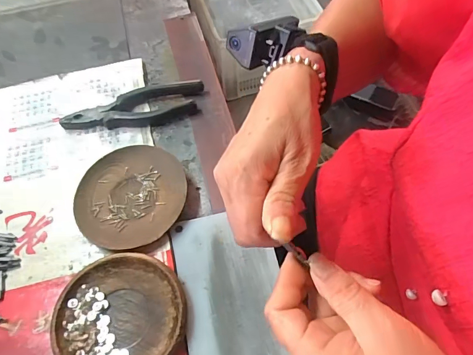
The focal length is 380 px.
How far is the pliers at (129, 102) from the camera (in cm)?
45.4
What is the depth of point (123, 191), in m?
0.384
